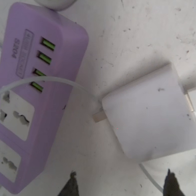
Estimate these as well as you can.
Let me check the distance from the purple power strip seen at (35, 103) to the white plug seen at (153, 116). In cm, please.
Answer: 8.9
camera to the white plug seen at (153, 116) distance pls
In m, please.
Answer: 0.105
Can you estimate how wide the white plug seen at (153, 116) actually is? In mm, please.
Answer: 49
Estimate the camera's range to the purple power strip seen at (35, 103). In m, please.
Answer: 0.130
